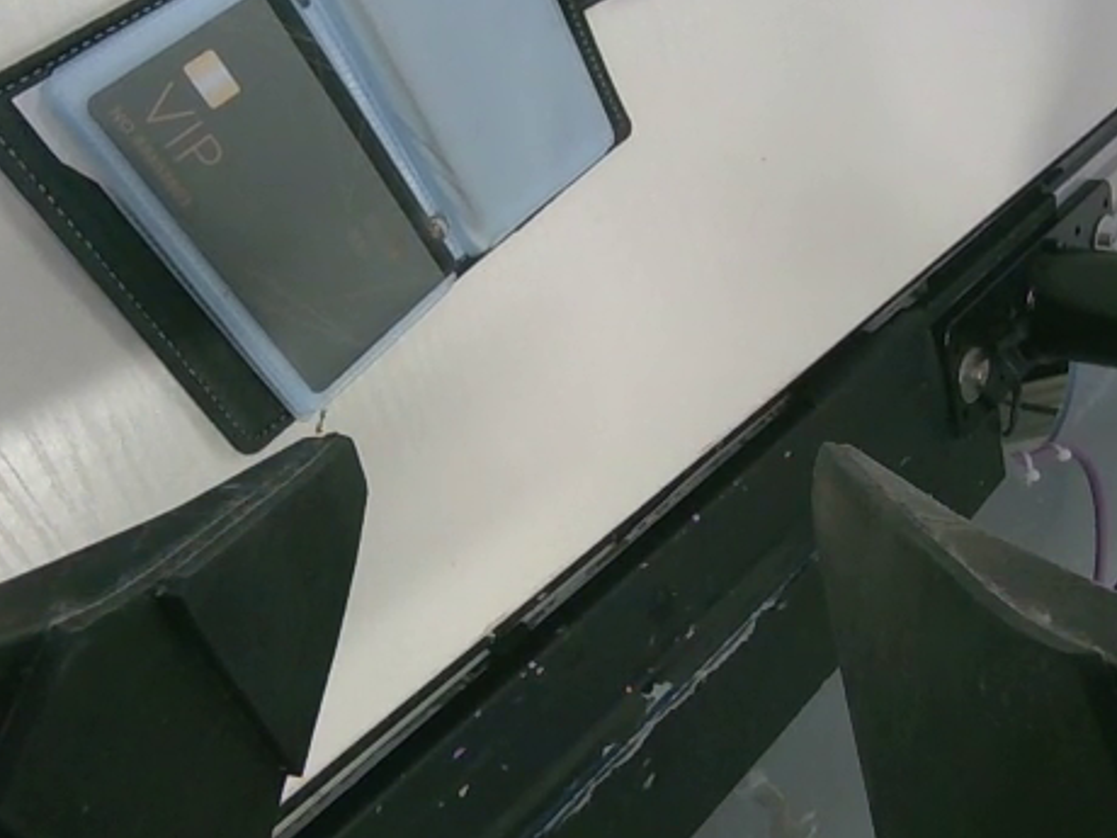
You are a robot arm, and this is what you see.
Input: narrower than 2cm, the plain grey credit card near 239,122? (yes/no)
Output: no
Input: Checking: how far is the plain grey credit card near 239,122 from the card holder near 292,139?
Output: 1.3cm
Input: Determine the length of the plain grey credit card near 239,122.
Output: 8.5cm
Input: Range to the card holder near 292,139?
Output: 22.9cm
